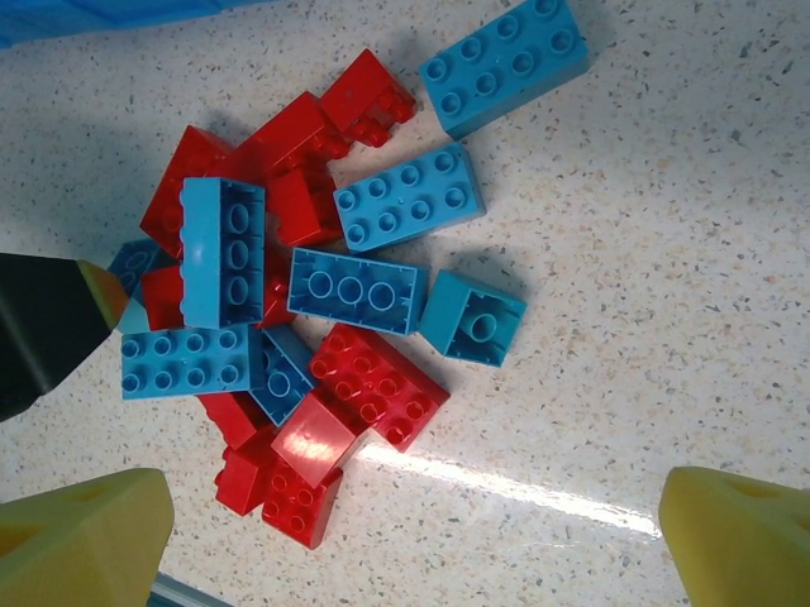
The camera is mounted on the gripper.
Are the gripper fingertips closer than 10 cm to the light blue lego at 529,51?
[A] Yes [B] No
[B]
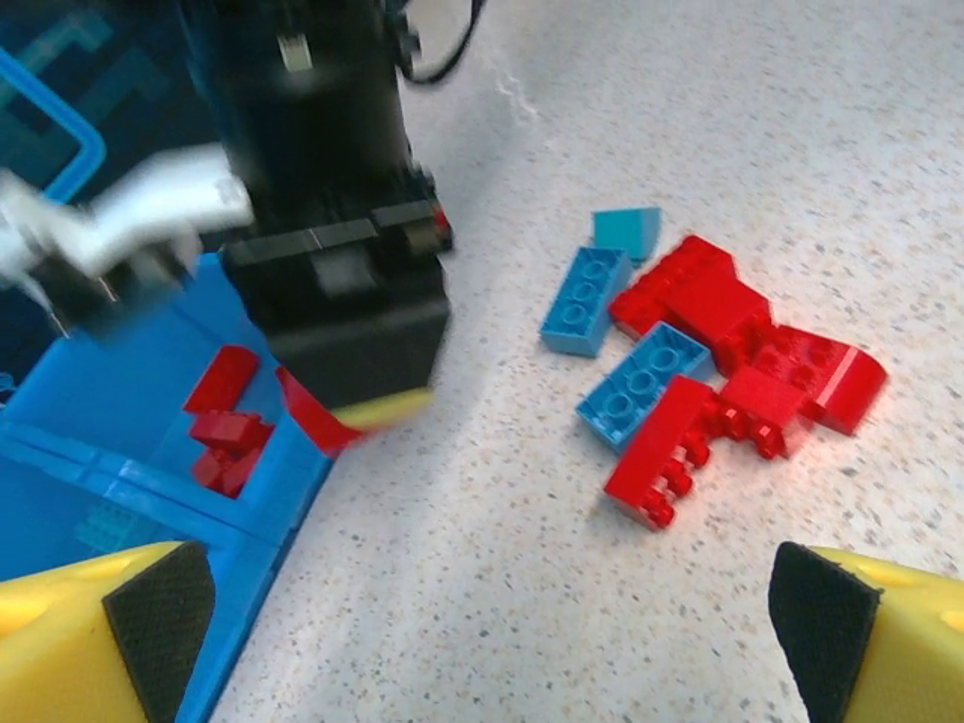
Are the gripper fingertips closer than 60 cm to the blue brick at 627,229?
[A] No [B] Yes
[B]
